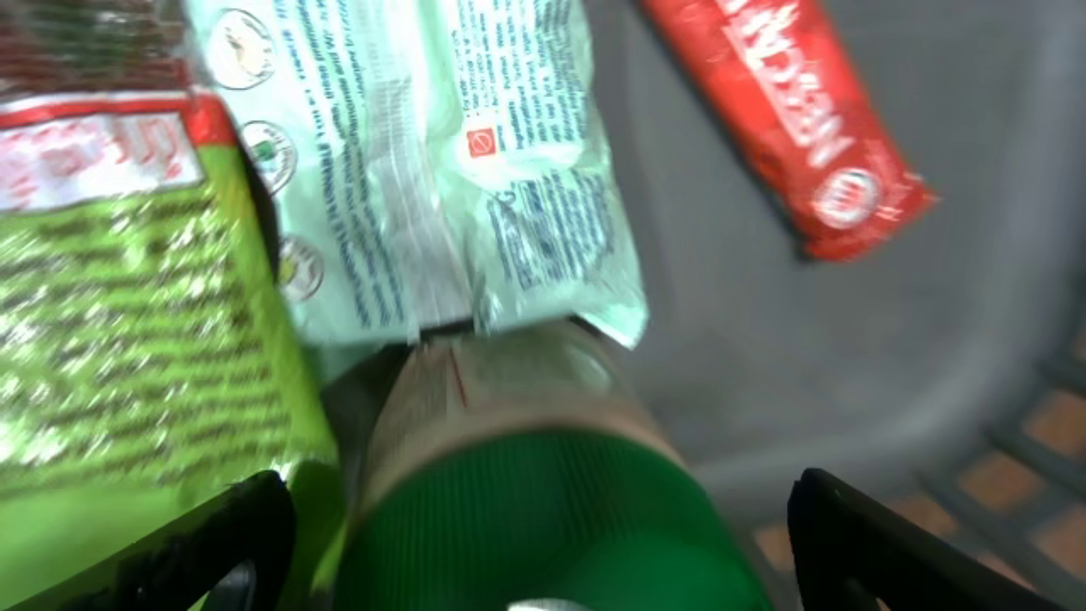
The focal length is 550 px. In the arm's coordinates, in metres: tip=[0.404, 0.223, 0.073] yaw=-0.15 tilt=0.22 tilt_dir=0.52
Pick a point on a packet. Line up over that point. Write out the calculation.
Packet: pixel (160, 404)
Spot straight below the gripper: (504, 367)
Offset right in the picture ≈ -0.061 m
Offset up in the picture ≈ 0.018 m, after correcting for the viewing angle (in raw pixels, the point is below the landing spot)
Picture right, in the arm's axes = (cos(yaw), sin(yaw)) = (cos(-0.15), sin(-0.15)) = (0.989, -0.149)
Picture up, in the arm's axes = (-sin(yaw), cos(yaw)) = (0.149, 0.989)
Move = offset right × picture right + offset up × picture up = -0.061 × (0.989, -0.149) + 0.018 × (0.149, 0.989) = (-0.058, 0.027) m
New position = tip + move = (0.404, 0.223) + (-0.058, 0.027) = (0.346, 0.250) m
Distance to move = √((-0.058)² + 0.027²) = 0.064 m
Lined up before moving (within 0.02 m)? 0.064 ≥ 0.02, so no
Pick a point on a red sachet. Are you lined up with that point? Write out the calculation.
Red sachet: pixel (759, 51)
Spot straight below the gripper: (504, 367)
Offset right in the picture ≈ 0.056 m
Offset up in the picture ≈ 0.078 m
Picture right, in the arm's axes = (cos(yaw), sin(yaw)) = (cos(-0.15), sin(-0.15)) = (0.989, -0.149)
Picture up, in the arm's axes = (-sin(yaw), cos(yaw)) = (0.149, 0.989)
Move = offset right × picture right + offset up × picture up = 0.056 × (0.989, -0.149) + 0.078 × (0.149, 0.989) = (0.067, 0.069) m
New position = tip + move = (0.404, 0.223) + (0.067, 0.069) = (0.471, 0.292) m
Distance to move = √(0.067² + 0.069²) = 0.096 m
Lined up (within 0.02 m)? 0.096 ≥ 0.02, so no
